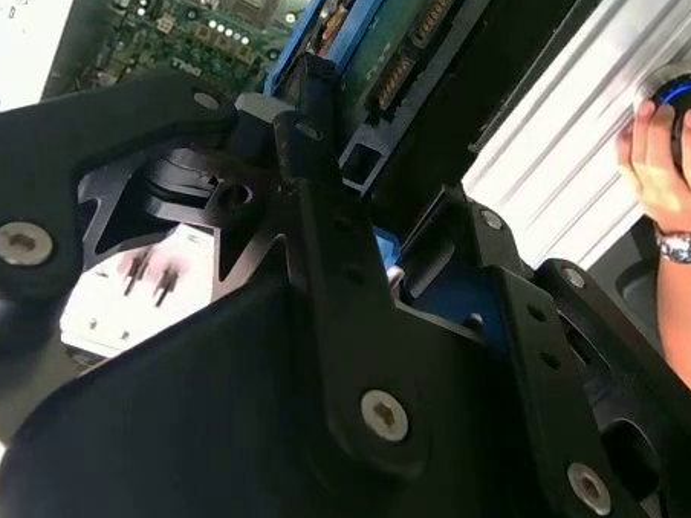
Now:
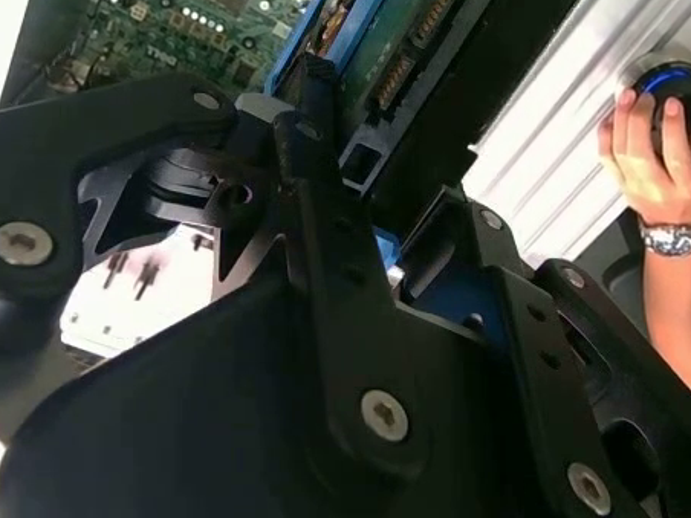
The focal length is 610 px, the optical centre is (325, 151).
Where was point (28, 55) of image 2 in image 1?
[60, 69]
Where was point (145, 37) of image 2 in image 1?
[171, 49]
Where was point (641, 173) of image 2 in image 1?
[659, 182]
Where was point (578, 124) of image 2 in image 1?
[597, 134]
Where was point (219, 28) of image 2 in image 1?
[244, 40]
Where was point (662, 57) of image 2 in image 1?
[681, 68]
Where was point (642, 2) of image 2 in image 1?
[662, 14]
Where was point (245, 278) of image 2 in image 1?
on the gripper
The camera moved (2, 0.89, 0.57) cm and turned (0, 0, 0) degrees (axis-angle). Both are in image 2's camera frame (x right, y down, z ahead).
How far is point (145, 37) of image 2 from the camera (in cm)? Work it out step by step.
In image 1: (171, 49)
Lens distortion: small
With the camera's turn undone = (171, 49) rotated by (0, 0, 0) degrees = (171, 49)
Parallax in x = 171 - 145 = 26 px
Pixels from centre = 171 - 325 = -154 px
Depth = (focal length · move right - pixels from centre · move ahead) / parallax = (610 · 2 - (-154) · 0.57) / 26 = (1220 - (-87.78)) / 26 = 1307.78 / 26 = 50.3 cm
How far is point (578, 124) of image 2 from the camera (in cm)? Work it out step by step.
In image 1: (597, 134)
Lens distortion: small
With the camera's turn undone = (597, 134) rotated by (0, 0, 0) degrees = (597, 134)
Parallax in x = 597 - 578 = 19 px
Pixels from centre = 597 - 325 = 272 px
Depth = (focal length · move right - pixels from centre · move ahead) / parallax = (610 · 2 - 272 · 0.57) / 19 = (1220 - 155.04) / 19 = 1064.96 / 19 = 56.1 cm
